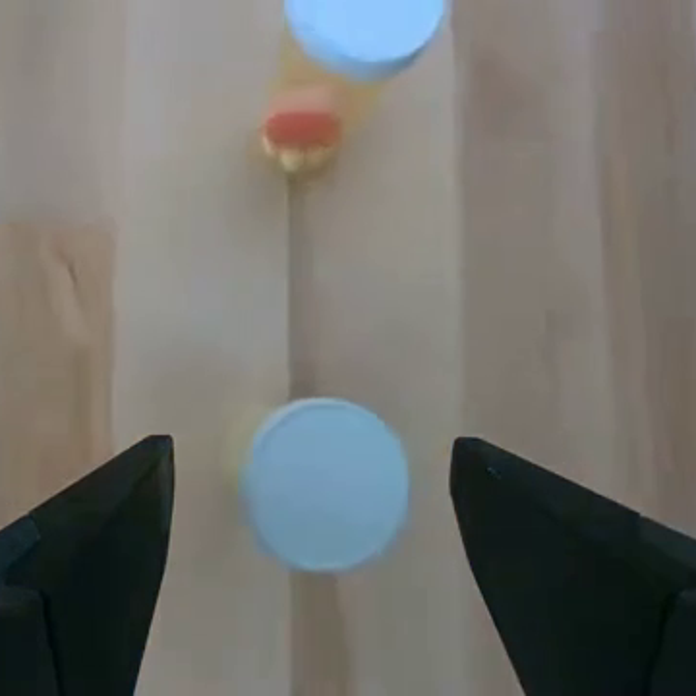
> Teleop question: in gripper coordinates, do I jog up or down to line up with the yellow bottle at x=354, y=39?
up
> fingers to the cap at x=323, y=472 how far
0.017 m
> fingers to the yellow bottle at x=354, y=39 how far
0.070 m
